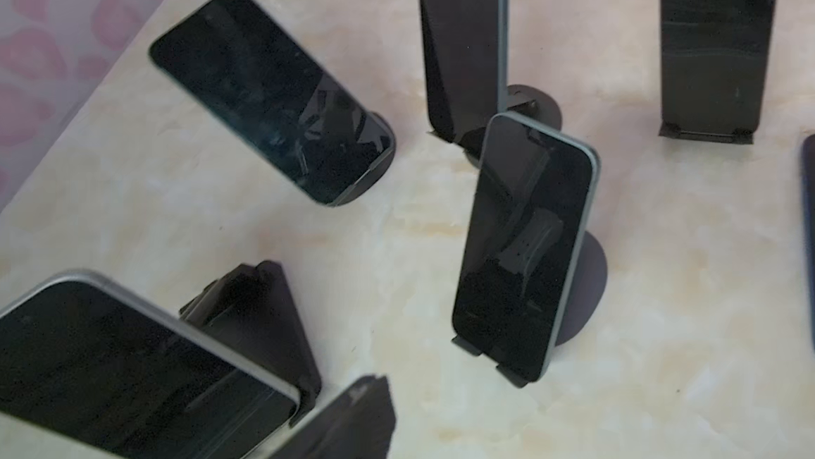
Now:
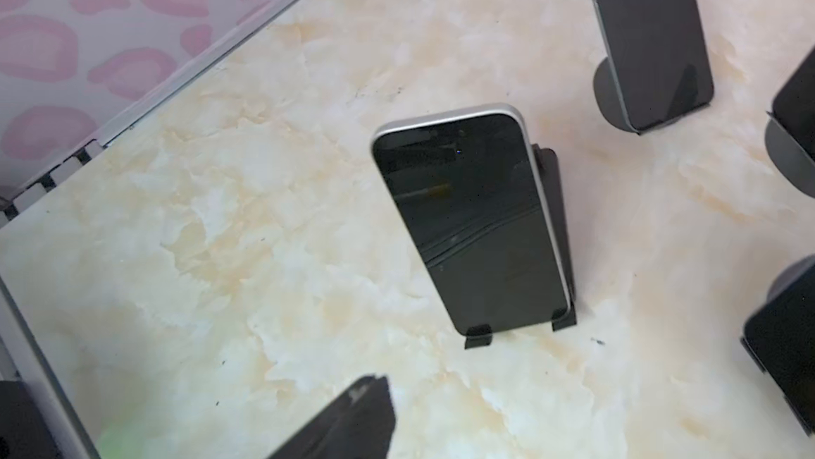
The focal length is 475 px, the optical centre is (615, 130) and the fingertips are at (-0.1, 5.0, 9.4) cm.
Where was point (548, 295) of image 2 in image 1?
[277, 402]
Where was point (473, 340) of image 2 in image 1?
out of view
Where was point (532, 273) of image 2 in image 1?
[256, 392]
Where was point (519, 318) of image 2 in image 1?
[257, 436]
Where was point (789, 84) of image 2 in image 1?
[430, 101]
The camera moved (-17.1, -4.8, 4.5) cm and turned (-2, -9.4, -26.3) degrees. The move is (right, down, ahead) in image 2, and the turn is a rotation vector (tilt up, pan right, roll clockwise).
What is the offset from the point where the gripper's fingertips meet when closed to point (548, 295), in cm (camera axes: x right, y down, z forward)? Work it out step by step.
Same point in image 1: (277, 402)
Lens distortion: small
With the camera's turn undone = (277, 402) rotated by (2, 9.4, 26.3) degrees = (316, 214)
Shift in x = 316 - 548 = -232 px
Pixels from centre = 316 - 615 = -299 px
Depth = (focal length × move right - pixels from centre × move ahead) / shift = (475 × (-17.1) - (-299) × 4.5) / (-232) = (-8122.5 - (-1345.5)) / (-232) = -6777 / (-232) = 29.2 cm
Right of the camera ≈ -4.1 cm
Down from the camera ≈ 9.5 cm
From the fingertips = (right, down, depth) - fingertips = (-4.1, 9.5, 29.2) - (-0.1, 5.0, 9.4) = (-4.0, 4.5, 19.8) cm
If I closed now, would that point be between the fingertips? no
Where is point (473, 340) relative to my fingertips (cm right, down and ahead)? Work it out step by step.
Same point in image 1: out of view, so can't triangulate
Depth by eye ≈ 29.3 cm
Right of the camera ≈ -8.8 cm
Down from the camera ≈ 12.1 cm
From the fingertips = (right, down, depth) - fingertips = (-8.8, 12.1, 29.3) - (-0.1, 5.0, 9.4) = (-8.7, 7.1, 19.9) cm
If I closed now, would that point be between the fingertips? no
